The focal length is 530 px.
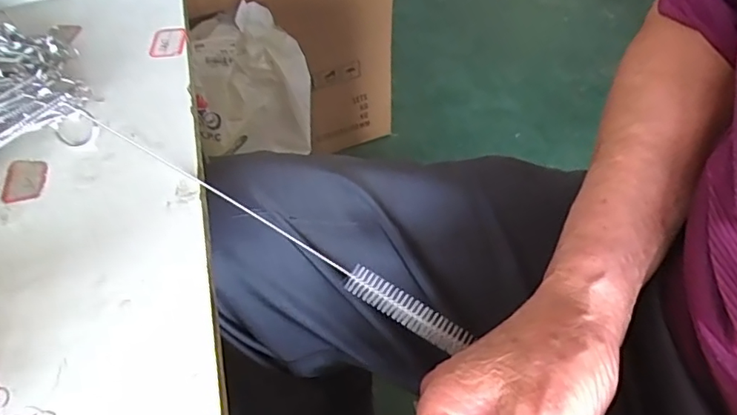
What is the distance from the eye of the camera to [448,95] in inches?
54.02

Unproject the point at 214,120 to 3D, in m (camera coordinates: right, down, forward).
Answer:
(-0.250, -0.141, 0.865)

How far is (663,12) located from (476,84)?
1098 millimetres

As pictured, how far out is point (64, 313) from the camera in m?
0.256

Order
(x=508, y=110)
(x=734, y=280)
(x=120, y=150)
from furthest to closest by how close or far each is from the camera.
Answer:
(x=508, y=110)
(x=120, y=150)
(x=734, y=280)

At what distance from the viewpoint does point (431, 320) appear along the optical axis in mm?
295

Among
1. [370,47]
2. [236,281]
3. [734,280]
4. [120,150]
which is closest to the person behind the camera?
[734,280]

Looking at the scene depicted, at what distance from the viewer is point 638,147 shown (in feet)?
0.957

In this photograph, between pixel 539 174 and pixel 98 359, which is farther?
pixel 539 174

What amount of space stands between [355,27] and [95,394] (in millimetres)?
925

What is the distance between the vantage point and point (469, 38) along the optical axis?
1.488 m

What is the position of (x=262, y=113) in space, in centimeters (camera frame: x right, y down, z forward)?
(-18.2, -16.2, 91.7)

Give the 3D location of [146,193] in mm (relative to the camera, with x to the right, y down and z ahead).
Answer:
(-128, -8, 306)

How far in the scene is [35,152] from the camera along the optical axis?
1.094 feet

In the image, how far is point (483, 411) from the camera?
0.238 metres

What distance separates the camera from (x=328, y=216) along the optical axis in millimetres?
353

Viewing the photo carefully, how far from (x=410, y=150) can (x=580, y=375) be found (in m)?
1.119

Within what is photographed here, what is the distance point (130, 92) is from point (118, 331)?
18.7 centimetres

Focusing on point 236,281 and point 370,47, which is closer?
point 236,281

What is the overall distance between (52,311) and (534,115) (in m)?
1.263

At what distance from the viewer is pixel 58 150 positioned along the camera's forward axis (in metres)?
0.331

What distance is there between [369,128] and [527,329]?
1.055 metres

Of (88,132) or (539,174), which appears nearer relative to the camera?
(88,132)
